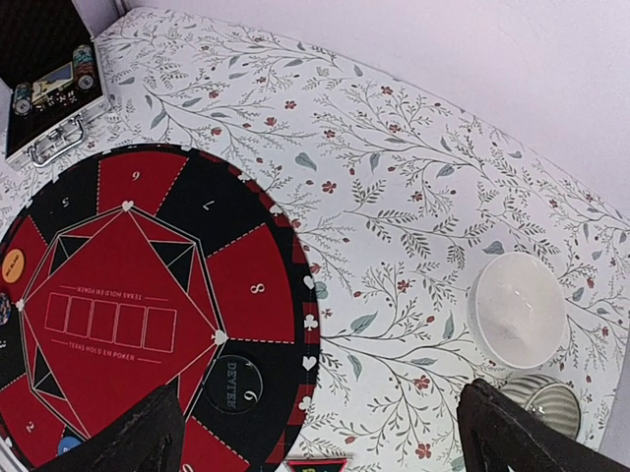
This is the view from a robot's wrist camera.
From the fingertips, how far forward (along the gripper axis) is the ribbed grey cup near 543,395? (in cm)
9.0cm
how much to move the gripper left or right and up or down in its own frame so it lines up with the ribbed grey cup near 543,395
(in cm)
21.5cm to the right and 15.5cm down
